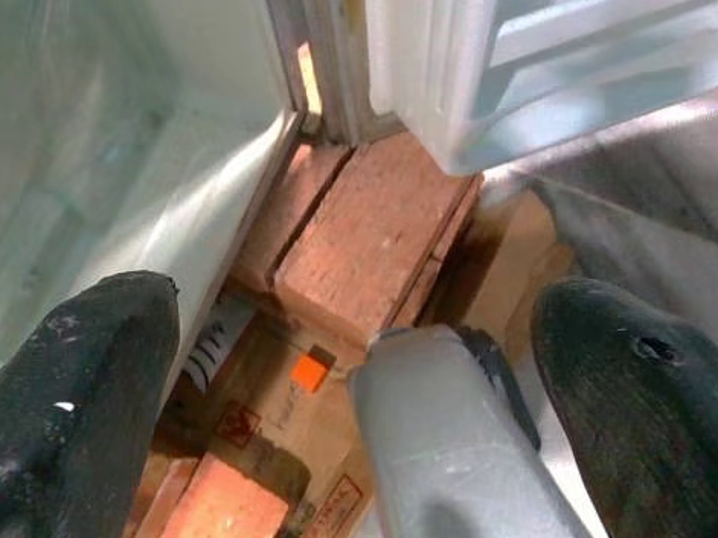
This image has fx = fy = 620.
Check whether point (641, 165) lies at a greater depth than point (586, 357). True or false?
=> True.
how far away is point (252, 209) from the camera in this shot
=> 45.3cm.
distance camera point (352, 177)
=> 50.2cm.
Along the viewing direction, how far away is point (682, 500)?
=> 6.8cm.
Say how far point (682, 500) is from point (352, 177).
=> 44.7cm.
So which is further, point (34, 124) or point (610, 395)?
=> Point (34, 124).
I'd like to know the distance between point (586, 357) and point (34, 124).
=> 36.8cm.
